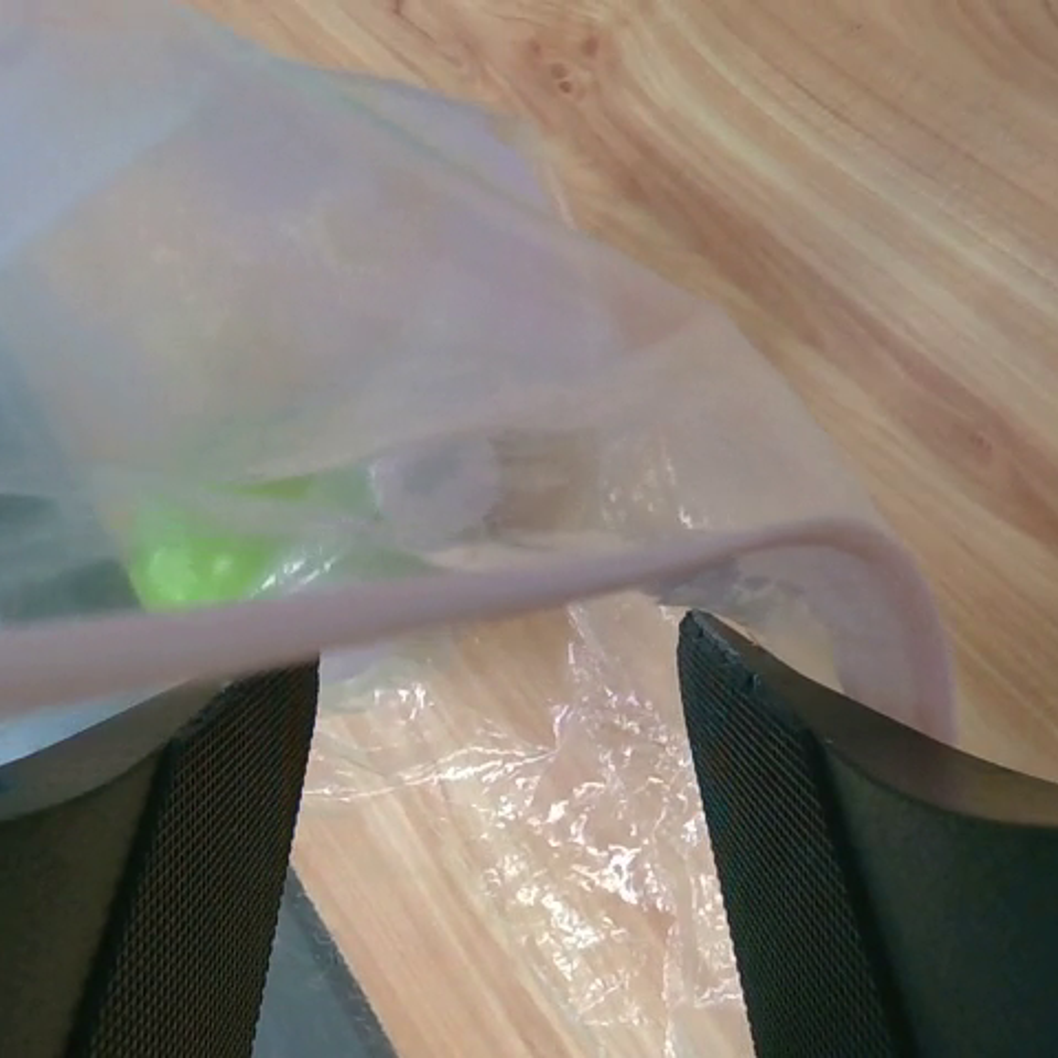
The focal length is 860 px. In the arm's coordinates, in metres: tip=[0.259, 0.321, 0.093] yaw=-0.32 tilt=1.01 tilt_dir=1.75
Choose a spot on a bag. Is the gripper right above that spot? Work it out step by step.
Bag: at (223, 364)
Spot straight below the gripper: (694, 602)
Error right in the picture ≈ -0.155 m
Error up in the picture ≈ 0.071 m
Picture right, in the arm's axes = (cos(yaw), sin(yaw)) = (cos(-0.32), sin(-0.32)) = (0.949, -0.315)
Picture up, in the arm's axes = (-sin(yaw), cos(yaw)) = (0.315, 0.949)
Move = error right * picture right + error up * picture up = -0.155 * (0.949, -0.315) + 0.071 * (0.315, 0.949) = (-0.125, 0.116) m
Goal = tip + move = (0.259, 0.321) + (-0.125, 0.116) = (0.134, 0.437) m
Distance to move = sqrt((-0.125)^2 + 0.116^2) = 0.171 m
Lined up (within 0.02 m)? 0.171 >= 0.02, so no
